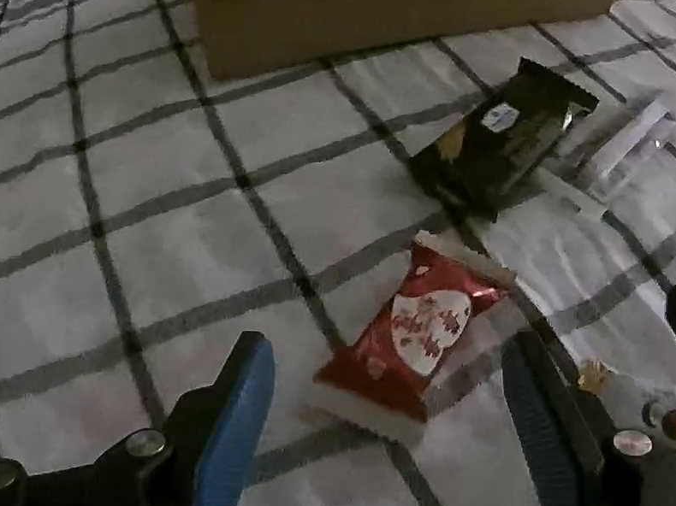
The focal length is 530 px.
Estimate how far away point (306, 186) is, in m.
0.192
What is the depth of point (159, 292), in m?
0.161
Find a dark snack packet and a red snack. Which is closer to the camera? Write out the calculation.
Dark snack packet: pixel (477, 162), depth ≈ 19.0 cm
Red snack: pixel (377, 378), depth ≈ 13.3 cm
Comparison: 13.3 < 19.0
Closer: red snack
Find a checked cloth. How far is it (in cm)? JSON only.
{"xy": [35, 224], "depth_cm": 17.5}
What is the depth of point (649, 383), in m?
0.145
